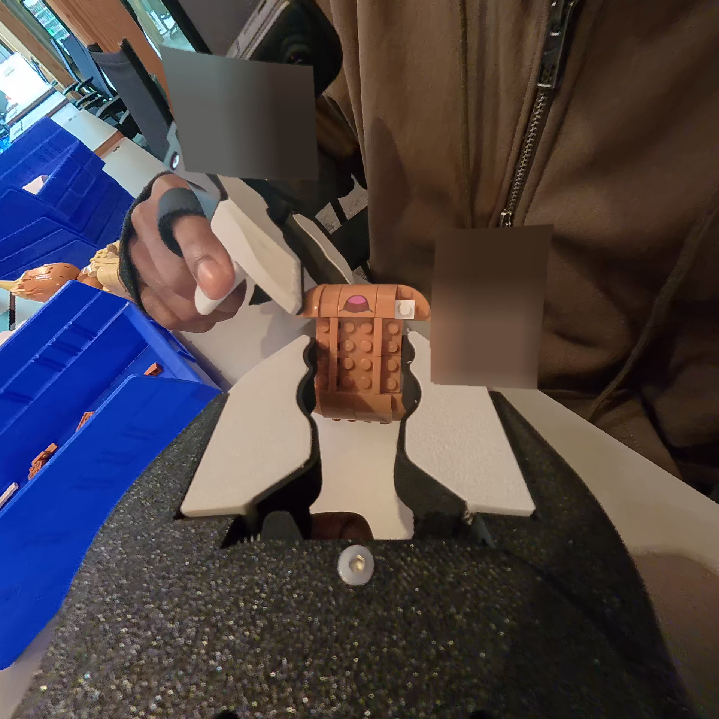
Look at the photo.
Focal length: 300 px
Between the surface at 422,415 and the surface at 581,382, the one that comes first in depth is the surface at 422,415.
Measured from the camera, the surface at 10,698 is 24.0 cm away.
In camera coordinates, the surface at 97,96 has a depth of 299.8 cm.
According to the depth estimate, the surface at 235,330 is 34.7 cm from the camera.
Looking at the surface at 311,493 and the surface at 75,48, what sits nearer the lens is the surface at 311,493.
